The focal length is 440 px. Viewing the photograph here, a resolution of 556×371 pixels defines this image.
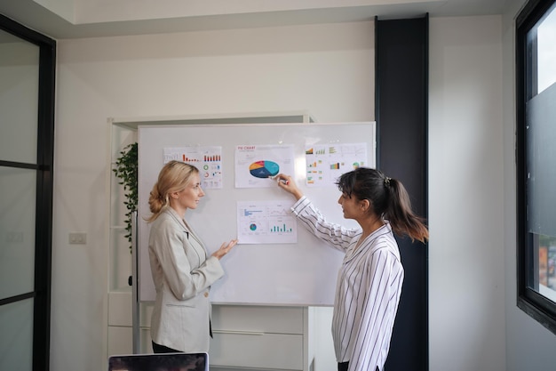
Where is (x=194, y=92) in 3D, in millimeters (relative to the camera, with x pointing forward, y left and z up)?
(3191, 597, 670)

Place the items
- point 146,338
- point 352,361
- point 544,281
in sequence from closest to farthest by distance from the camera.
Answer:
point 352,361
point 544,281
point 146,338

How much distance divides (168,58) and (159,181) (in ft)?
4.21

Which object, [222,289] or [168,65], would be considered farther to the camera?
[168,65]

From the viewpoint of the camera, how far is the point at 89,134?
333 cm

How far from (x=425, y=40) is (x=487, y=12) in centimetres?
41

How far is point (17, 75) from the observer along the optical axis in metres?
3.10

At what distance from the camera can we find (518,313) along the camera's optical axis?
2.55m

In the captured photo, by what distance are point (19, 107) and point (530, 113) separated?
3267 millimetres

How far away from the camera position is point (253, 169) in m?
2.47

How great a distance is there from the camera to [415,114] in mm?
2879

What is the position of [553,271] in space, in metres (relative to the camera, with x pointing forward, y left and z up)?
(2.14, -1.33, -0.42)

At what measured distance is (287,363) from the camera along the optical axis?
253 cm

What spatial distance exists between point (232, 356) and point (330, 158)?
127 centimetres

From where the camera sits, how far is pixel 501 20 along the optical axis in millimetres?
2832

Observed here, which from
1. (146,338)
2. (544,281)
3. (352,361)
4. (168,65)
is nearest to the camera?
(352,361)

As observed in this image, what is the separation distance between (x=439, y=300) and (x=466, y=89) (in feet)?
4.48

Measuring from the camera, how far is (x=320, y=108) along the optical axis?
3.02 m

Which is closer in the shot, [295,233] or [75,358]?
[295,233]

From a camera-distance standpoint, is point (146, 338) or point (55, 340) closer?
point (146, 338)

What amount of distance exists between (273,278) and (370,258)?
84 cm

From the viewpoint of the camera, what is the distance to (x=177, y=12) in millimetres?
2904

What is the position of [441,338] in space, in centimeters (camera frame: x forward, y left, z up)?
(285, -105, -98)
